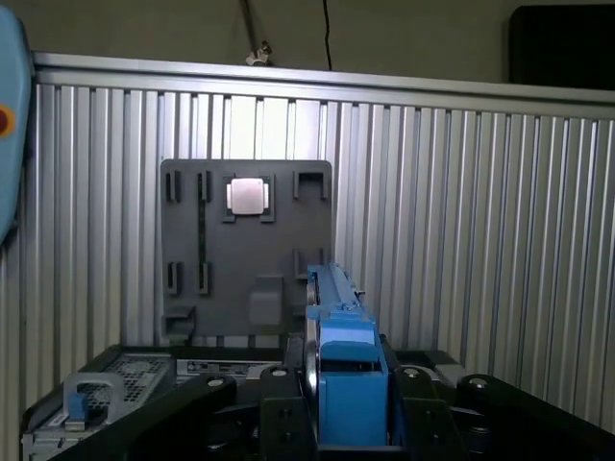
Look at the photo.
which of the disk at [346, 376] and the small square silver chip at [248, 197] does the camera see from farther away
small square silver chip
